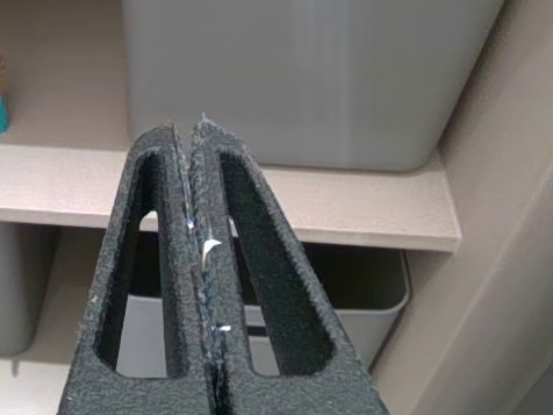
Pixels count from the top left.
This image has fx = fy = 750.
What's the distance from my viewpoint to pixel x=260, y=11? Its depth is about 0.464 meters.
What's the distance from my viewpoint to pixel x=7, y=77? Its depth is about 0.610 meters.
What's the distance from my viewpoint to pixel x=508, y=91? Its depth is about 0.503 meters.
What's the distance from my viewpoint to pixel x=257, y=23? Its depth is about 0.472 meters.
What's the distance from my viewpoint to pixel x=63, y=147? Its depth is about 0.569 meters.
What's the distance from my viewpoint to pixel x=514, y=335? Its depth is about 0.553 meters.
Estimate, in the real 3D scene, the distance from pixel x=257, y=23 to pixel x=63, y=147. About 0.193 meters apart.
